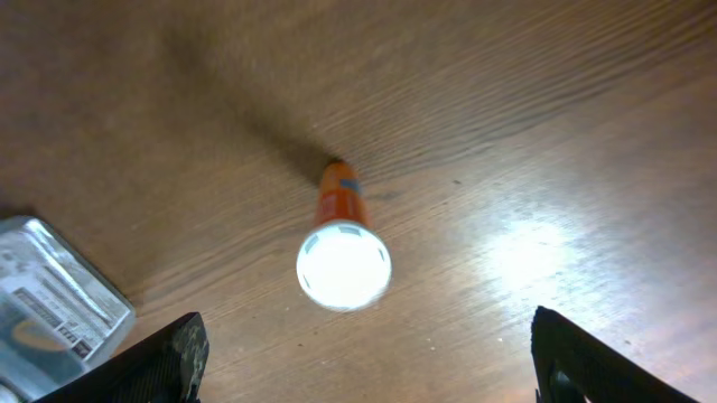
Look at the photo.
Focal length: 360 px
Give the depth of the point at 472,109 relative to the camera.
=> approx. 25.5 centimetres
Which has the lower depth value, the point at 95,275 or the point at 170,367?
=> the point at 170,367
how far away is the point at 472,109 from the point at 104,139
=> approx. 25.7 centimetres
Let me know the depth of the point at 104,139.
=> approx. 25.0 centimetres
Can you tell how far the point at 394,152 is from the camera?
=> approx. 26.2 centimetres
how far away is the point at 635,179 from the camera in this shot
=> approx. 27.6 centimetres
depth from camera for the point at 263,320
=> approx. 29.6 centimetres
